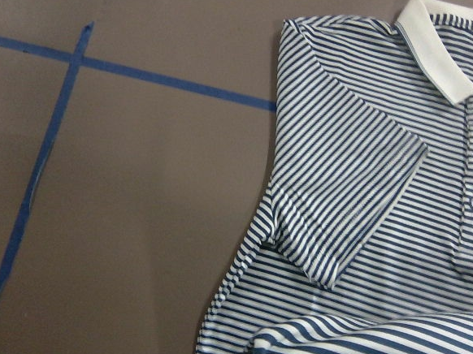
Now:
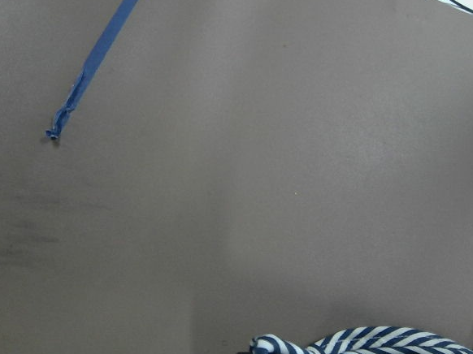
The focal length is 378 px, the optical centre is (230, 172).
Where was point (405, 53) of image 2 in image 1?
out of view
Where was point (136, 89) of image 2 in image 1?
out of view
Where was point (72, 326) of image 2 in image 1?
[156, 27]
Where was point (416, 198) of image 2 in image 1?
out of view
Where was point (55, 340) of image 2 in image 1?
[148, 34]
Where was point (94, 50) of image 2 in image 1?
out of view
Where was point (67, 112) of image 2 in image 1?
out of view
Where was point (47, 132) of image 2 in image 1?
out of view
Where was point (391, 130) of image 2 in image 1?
out of view
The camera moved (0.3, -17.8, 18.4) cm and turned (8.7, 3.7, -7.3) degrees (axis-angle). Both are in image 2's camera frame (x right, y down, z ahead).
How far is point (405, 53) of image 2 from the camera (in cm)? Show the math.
Match in image 1: out of view, so can't triangulate
Estimated depth ~ 31.6 cm
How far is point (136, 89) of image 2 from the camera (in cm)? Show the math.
Match in image 1: out of view, so can't triangulate
Estimated depth ~ 26.0 cm
